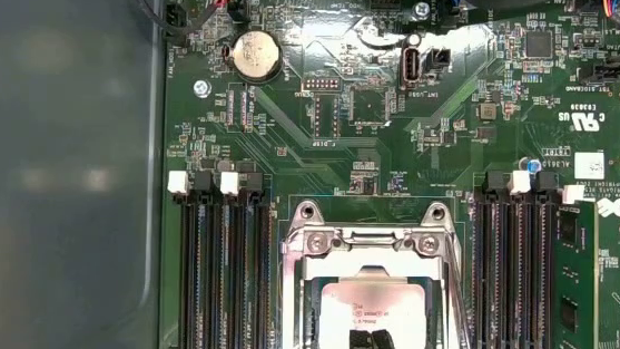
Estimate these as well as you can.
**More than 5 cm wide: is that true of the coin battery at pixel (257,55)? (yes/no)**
no

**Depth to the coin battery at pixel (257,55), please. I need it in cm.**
18.5 cm or so.

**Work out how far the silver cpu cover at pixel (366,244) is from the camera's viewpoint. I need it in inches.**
Somewhere near 7.2 in.

